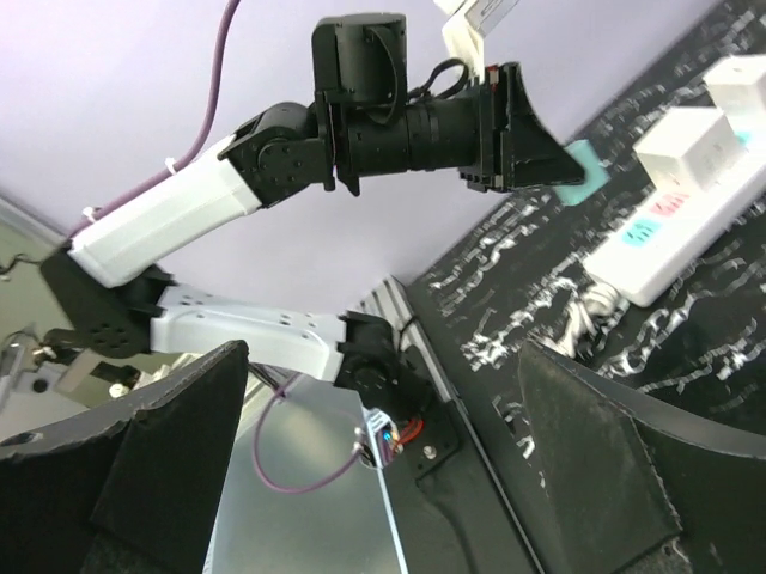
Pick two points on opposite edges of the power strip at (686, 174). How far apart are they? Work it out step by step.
Real span: about 12.1 cm
Edges: (645, 133), (733, 221)
Span in pixels = sqrt((733 - 645)^2 + (221 - 133)^2) = 124 px
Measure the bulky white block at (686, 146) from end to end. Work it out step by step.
Real span: about 8.0 cm
Edges: (660, 120), (717, 177)
Span in pixels = sqrt((717 - 660)^2 + (177 - 120)^2) = 81 px
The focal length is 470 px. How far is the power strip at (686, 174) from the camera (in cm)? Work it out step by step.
Depth = focal length * real span / span in pixels = 470 * 12.1 / 124 = 45.9 cm
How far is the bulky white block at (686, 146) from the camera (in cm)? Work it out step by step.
Depth = focal length * real span / span in pixels = 470 * 8.0 / 81 = 46.4 cm
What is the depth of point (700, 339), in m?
0.407
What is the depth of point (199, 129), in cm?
68.3
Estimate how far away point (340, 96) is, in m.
0.351
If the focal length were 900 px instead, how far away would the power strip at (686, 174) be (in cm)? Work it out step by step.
Depth = focal length * real span / span in pixels = 900 * 12.1 / 124 = 87.8 cm
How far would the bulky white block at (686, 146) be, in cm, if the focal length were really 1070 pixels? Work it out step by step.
Depth = focal length * real span / span in pixels = 1070 * 8.0 / 81 = 105.7 cm
